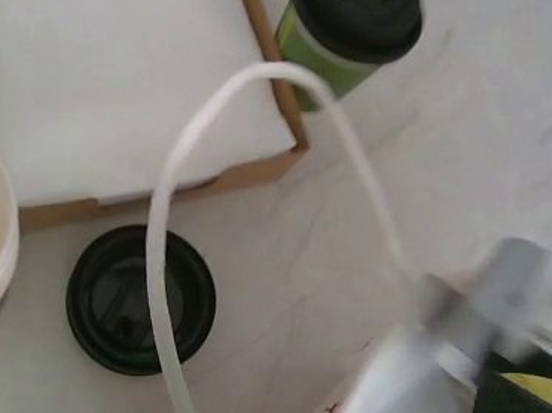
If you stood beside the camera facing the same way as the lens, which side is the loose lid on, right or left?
left
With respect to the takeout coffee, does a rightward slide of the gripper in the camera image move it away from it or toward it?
toward it
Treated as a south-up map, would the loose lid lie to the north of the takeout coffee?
yes
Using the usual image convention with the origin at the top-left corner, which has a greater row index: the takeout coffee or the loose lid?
the loose lid
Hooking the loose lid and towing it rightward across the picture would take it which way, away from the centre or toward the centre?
toward the centre
